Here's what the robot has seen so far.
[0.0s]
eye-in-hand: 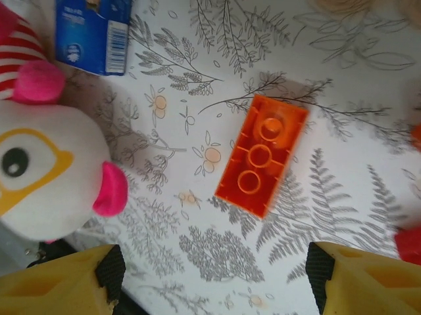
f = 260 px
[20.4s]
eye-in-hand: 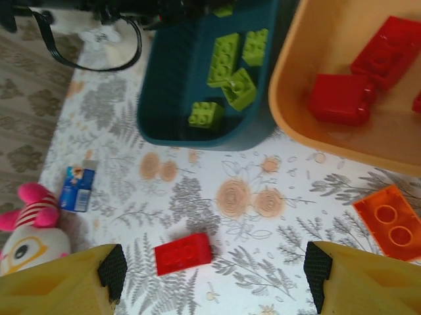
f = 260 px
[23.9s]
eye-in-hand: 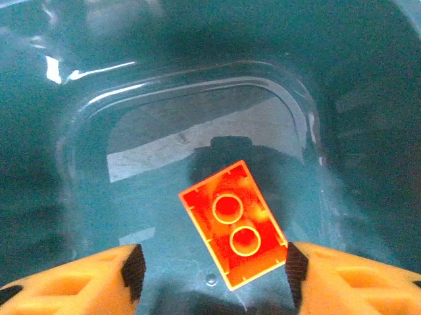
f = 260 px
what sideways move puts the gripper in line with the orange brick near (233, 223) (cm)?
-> 0.9 cm to the right
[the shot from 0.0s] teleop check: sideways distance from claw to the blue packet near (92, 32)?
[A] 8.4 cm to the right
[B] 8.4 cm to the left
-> [B]
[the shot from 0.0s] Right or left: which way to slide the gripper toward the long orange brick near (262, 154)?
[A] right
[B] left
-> [A]
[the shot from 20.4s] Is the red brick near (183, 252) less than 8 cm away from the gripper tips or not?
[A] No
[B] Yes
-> [A]
